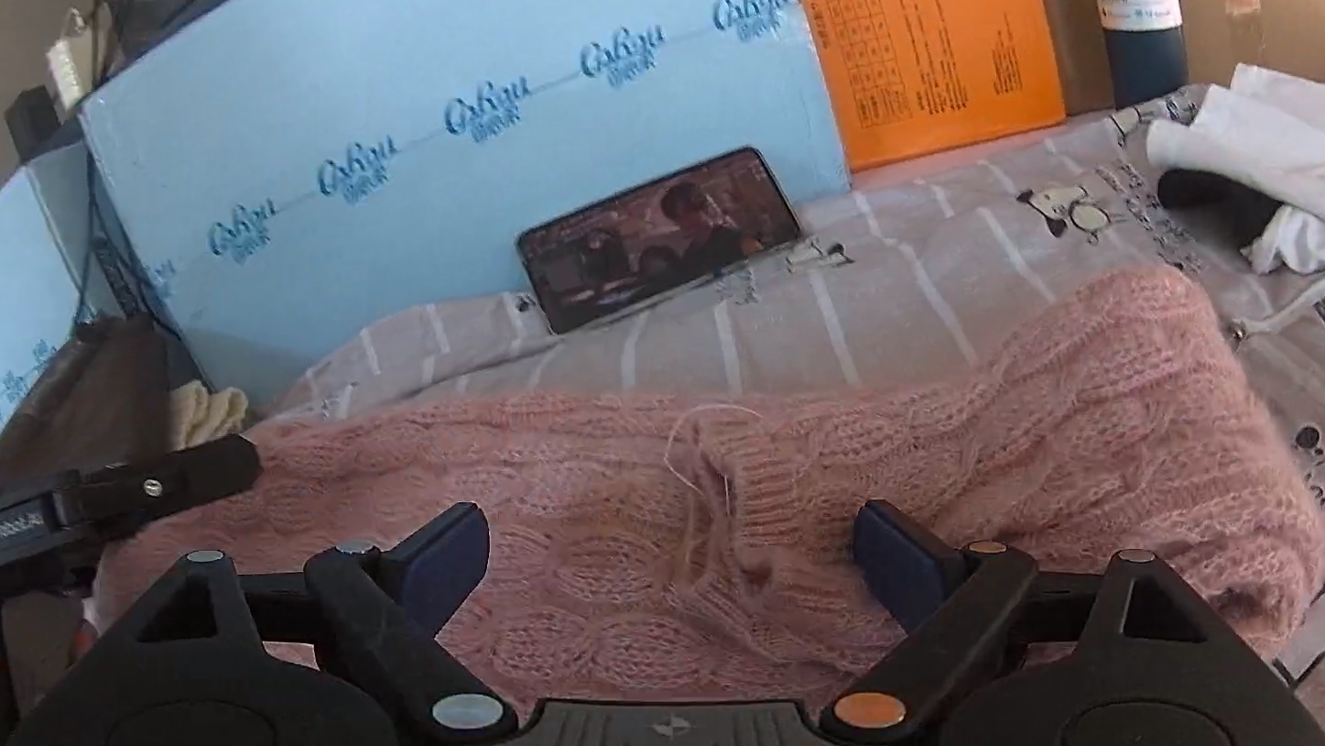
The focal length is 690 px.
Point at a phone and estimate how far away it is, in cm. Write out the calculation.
Position in the image: (701, 220)
Opposite edges: (533, 288), (779, 188)
Span in the image = sqrt((779 - 533)**2 + (288 - 188)**2) = 266 px
True span ~ 15.8 cm
Distance = focal length * true span / span in the image = 690 * 15.8 / 266 = 41.0 cm
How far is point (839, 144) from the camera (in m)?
0.430
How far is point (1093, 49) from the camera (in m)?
0.411
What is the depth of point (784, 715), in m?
0.057
